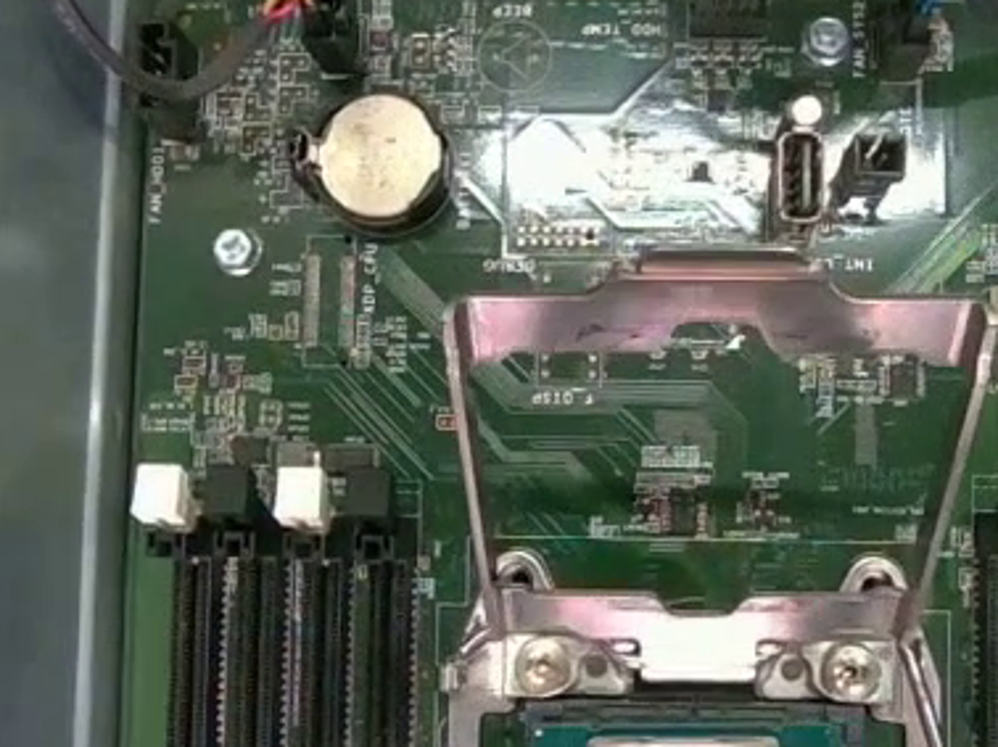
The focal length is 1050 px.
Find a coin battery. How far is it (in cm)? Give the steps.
Location: (378, 159)
Edges: (335, 104), (421, 227)
Size in pixels = √((421 - 335)² + (227 - 104)²) = 150 px
True size ≈ 2.3 cm
Distance = focal length × true size / size in pixels = 1050 × 2.3 / 150 = 16.1 cm
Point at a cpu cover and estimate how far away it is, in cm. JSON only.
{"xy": [711, 312], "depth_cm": 16.4}
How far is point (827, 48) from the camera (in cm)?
16.8
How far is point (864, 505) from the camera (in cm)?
16.4
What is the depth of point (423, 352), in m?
0.167
